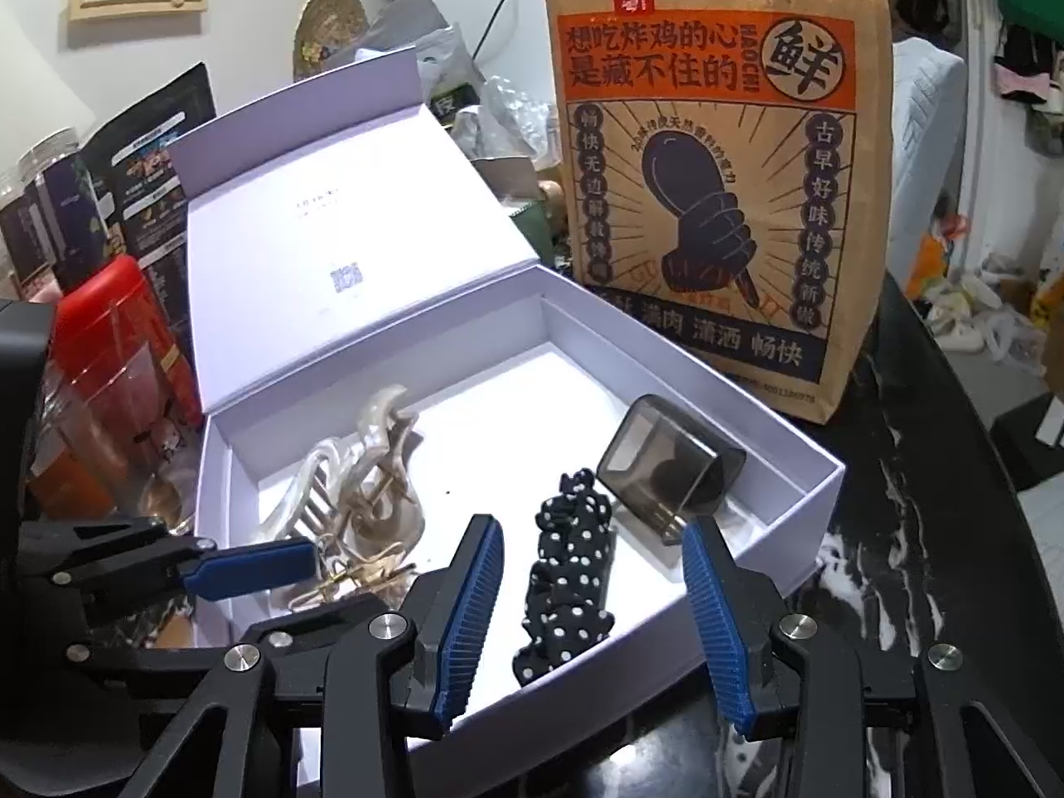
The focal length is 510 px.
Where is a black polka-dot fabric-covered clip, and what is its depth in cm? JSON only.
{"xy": [563, 621], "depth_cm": 15.1}
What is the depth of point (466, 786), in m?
0.12
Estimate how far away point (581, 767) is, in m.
0.13
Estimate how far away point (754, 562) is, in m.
0.14
